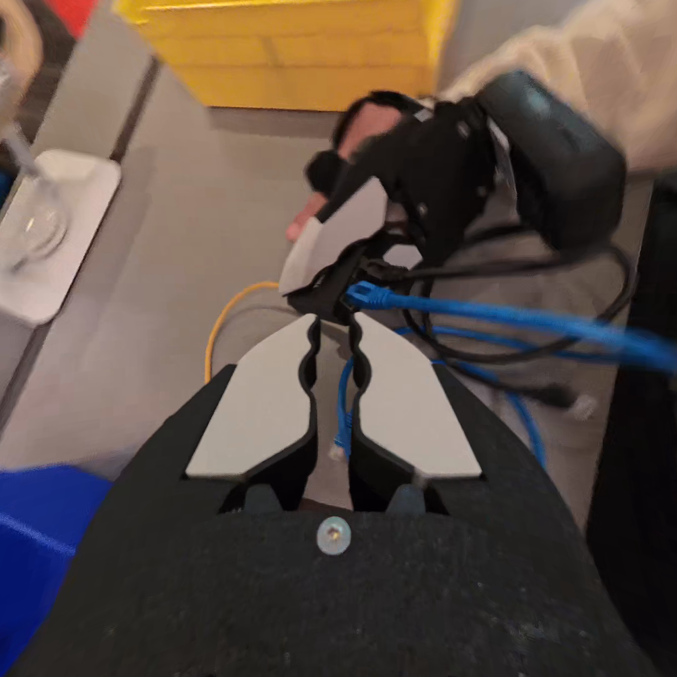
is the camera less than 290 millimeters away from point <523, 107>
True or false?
true
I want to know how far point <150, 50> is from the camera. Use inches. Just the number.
16
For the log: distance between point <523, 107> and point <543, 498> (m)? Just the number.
0.17
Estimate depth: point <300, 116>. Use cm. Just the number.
33
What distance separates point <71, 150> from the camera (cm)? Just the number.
40
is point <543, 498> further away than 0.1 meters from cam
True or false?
false
